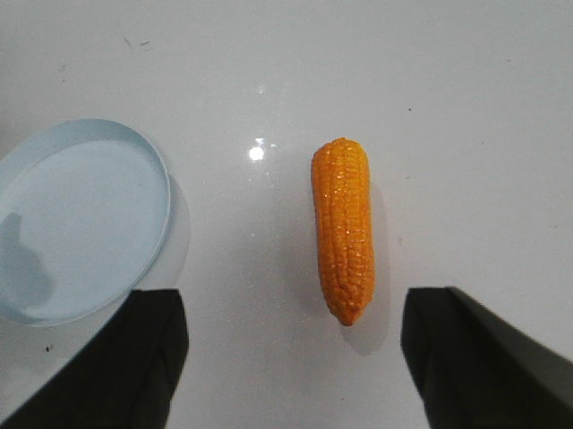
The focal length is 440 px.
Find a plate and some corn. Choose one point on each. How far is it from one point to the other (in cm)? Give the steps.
Plate: pixel (86, 197), depth ≈ 39.8 cm
Corn: pixel (341, 178), depth ≈ 31.3 cm
Gap across the image ≈ 21.8 cm
Depth gap = 39.8 - 31.3 = 8.5 cm
Straight-line distance = sqrt(gap across the image^2 + depth gap^2) = sqrt(21.8^2 + 8.5^2) = 23.4 cm
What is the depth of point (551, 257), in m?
0.31
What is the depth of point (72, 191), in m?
0.40
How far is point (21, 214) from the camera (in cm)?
40.2
